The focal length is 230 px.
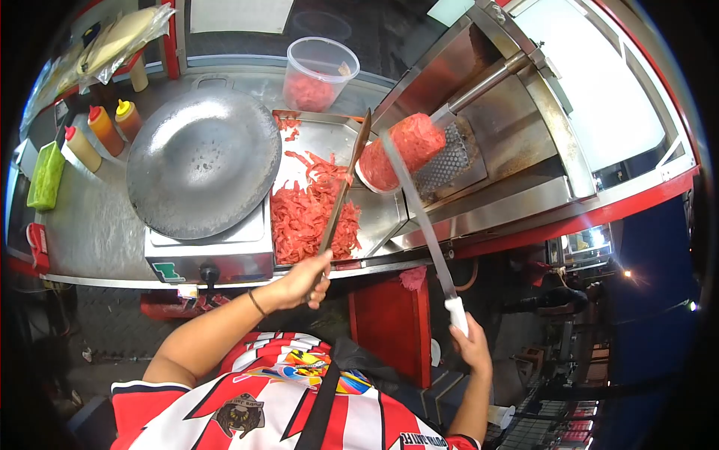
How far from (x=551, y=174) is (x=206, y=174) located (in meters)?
0.61

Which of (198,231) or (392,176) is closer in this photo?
(198,231)

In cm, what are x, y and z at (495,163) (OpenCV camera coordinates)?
(26.4, -12.3, 37.1)

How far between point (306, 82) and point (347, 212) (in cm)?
45.9

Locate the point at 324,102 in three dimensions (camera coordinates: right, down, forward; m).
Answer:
(-0.101, -0.388, 0.631)

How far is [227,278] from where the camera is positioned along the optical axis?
424 millimetres

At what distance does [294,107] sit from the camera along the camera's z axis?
62.5 cm

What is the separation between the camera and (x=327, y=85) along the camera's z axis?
658mm

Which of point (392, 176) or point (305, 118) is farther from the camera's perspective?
point (305, 118)

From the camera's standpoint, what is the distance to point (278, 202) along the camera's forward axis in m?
0.51

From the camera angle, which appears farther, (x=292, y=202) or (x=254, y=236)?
(x=292, y=202)

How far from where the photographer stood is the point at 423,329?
2.305 ft

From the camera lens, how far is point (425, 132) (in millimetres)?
358

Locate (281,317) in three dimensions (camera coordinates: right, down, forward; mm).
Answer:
(-472, 562, 1310)

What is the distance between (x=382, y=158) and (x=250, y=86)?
523 mm

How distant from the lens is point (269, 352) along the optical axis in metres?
0.38

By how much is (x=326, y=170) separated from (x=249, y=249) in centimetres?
28.9

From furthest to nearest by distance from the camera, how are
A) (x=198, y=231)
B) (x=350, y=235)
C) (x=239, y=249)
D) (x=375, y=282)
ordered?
1. (x=375, y=282)
2. (x=350, y=235)
3. (x=239, y=249)
4. (x=198, y=231)

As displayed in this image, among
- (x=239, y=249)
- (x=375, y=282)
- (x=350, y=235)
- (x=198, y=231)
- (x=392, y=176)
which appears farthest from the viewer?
(x=375, y=282)

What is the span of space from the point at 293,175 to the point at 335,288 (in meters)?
1.34

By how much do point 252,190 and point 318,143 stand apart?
289 mm

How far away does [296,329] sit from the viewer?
1.38 meters

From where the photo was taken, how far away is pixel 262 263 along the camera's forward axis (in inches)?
21.79
